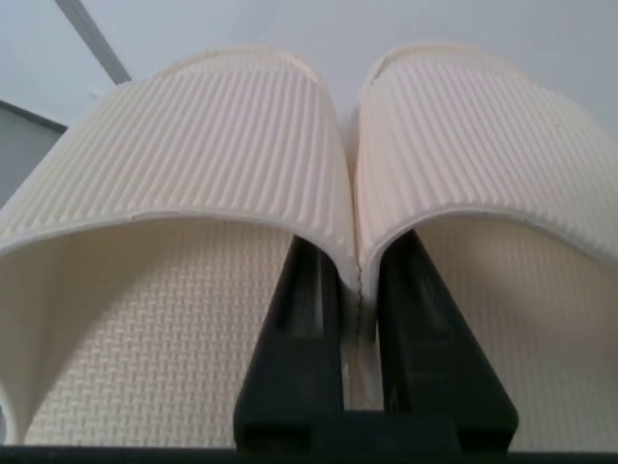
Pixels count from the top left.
Quick one: depth of the point at (92, 18)? (Unit: millimeters) Just the number.
Answer:
834
Has the point at (140, 57) got more than 2000 mm of space between it and the camera?
Answer:
No.
Judging from the image, how far is the point at (104, 311) from the point at (19, 54)? (Unit: millimeters) Just the number.
Answer:
1355
Which is further into the scene, the point at (104, 311) or the point at (19, 54)?
Answer:
point at (19, 54)
Compared with the point at (556, 294), is the point at (41, 38) closer to the camera?
Answer:
No.
Camera distance of the point at (151, 268)? (Unit: millimeters) Just the number.
Answer:
144
how far is the point at (41, 38) from the point at (556, 294) in real life
(Unit: millimeters) Just the number.
Answer:
1230
